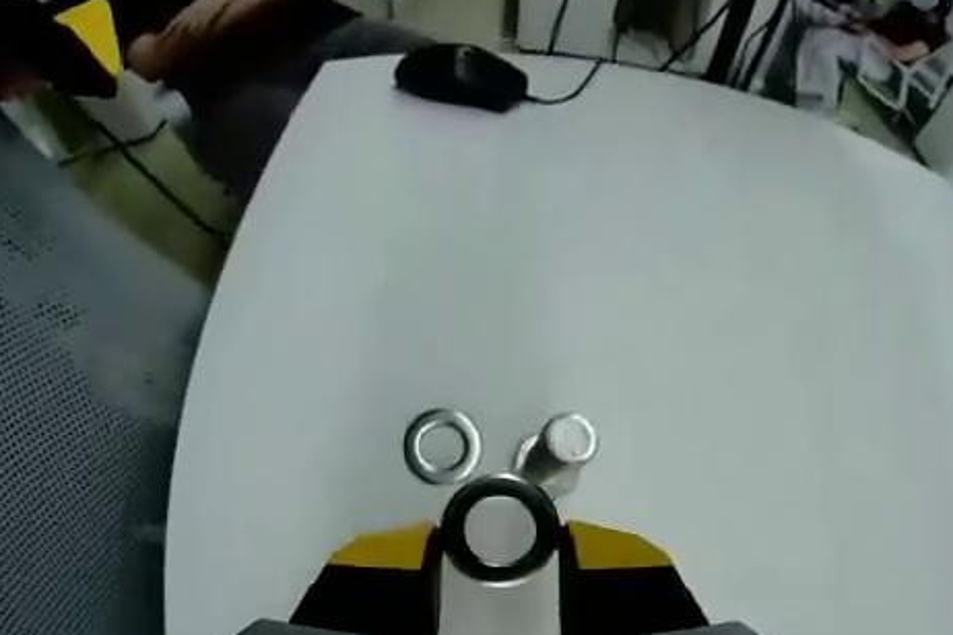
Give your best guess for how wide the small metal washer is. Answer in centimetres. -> ~3.6 cm
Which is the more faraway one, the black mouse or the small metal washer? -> the black mouse
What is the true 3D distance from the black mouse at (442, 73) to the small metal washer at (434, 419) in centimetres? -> ~26.2 cm
